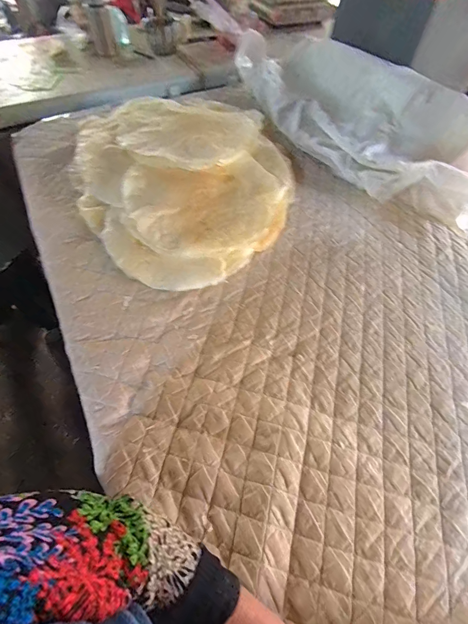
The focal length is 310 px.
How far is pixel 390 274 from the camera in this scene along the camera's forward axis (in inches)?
28.44

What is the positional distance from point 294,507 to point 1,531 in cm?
39.1

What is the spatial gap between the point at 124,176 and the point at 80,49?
1.015m

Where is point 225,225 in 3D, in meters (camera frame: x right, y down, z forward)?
(-0.020, -0.199, 0.716)

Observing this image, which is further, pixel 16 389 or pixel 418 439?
pixel 16 389

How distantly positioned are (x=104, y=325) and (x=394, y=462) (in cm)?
57.6

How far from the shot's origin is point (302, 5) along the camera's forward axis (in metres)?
1.420

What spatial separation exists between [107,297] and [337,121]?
2.838 feet

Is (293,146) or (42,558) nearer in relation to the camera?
(42,558)

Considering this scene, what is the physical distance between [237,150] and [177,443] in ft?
2.292

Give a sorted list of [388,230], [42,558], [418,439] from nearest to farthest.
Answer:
[42,558]
[418,439]
[388,230]

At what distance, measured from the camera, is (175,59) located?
1.345m

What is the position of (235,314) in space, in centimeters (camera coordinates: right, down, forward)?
(0.3, 0.5, 65.4)

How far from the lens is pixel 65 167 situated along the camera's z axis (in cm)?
88.4

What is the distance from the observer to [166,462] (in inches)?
19.33

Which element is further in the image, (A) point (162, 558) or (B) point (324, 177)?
(B) point (324, 177)

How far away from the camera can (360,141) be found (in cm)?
86.1

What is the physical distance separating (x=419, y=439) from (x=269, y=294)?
0.382 m

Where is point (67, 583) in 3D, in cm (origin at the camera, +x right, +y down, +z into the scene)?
(-10.6, 17.3, 20.0)

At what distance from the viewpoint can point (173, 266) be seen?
685 millimetres

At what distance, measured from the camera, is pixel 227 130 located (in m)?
0.814

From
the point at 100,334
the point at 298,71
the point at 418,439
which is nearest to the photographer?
the point at 418,439

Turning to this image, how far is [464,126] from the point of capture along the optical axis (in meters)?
0.769
